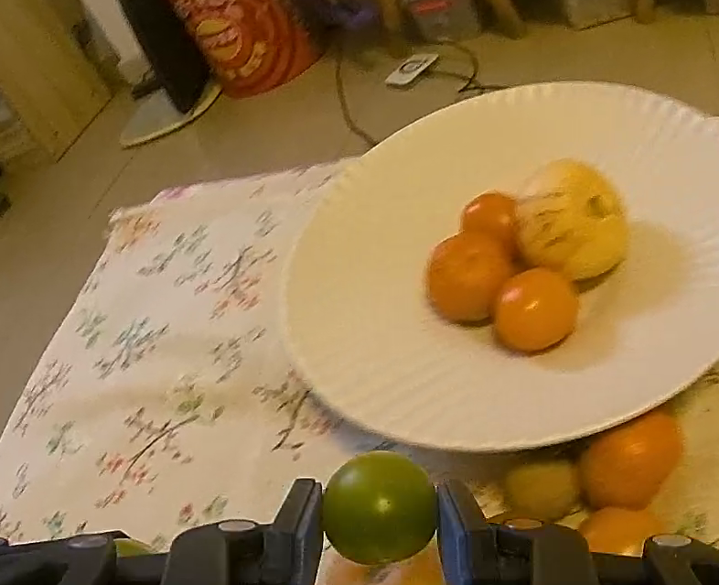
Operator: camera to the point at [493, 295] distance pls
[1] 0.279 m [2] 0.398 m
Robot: [1]
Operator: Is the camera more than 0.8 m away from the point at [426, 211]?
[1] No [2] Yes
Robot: [1]
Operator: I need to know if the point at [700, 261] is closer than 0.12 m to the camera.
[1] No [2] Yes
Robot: [1]
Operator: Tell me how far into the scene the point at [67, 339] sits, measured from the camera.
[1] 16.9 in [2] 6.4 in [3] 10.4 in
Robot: [1]
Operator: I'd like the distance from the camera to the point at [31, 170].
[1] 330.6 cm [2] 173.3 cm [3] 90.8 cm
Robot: [2]
